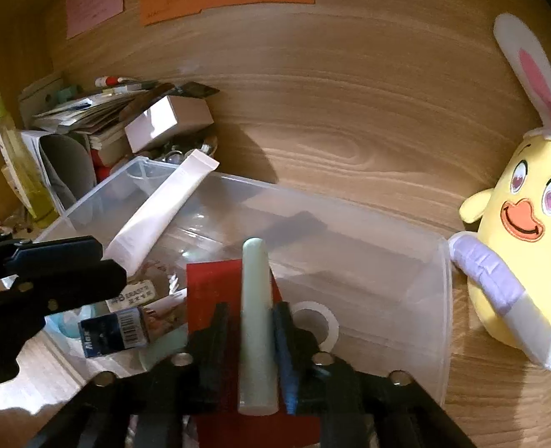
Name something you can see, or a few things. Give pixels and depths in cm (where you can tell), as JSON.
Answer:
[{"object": "red packet", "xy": [212, 287], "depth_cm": 14.7}, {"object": "tape roll", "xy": [314, 321], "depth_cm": 15.2}, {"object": "clear plastic bin", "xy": [445, 304]}, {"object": "pale green stick", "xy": [258, 325], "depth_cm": 10.4}, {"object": "white cream tube", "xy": [162, 212], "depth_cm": 17.2}, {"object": "yellow bottle", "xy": [20, 158]}]

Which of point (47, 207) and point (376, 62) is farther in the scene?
point (47, 207)

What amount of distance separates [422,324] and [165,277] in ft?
0.61

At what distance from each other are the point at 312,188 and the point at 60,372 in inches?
12.40

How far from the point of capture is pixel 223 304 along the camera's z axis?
0.11 metres

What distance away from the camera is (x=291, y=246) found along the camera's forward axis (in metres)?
0.20

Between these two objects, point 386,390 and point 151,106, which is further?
point 151,106

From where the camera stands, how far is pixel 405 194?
0.847ft

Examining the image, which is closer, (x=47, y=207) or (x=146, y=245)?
(x=146, y=245)

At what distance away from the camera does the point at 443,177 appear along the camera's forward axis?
0.23 m

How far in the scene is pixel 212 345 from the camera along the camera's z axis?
8.1 cm

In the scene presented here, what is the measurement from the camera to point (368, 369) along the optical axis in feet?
0.48

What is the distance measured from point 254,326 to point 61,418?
3.32 inches

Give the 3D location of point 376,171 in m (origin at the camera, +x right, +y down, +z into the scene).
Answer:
(0.108, -0.058, 0.257)

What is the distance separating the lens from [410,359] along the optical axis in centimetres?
11.8

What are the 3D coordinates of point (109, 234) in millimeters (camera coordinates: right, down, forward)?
(-143, 6, 190)

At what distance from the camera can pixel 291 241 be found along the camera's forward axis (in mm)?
193

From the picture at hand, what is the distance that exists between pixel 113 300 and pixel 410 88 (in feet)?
1.01
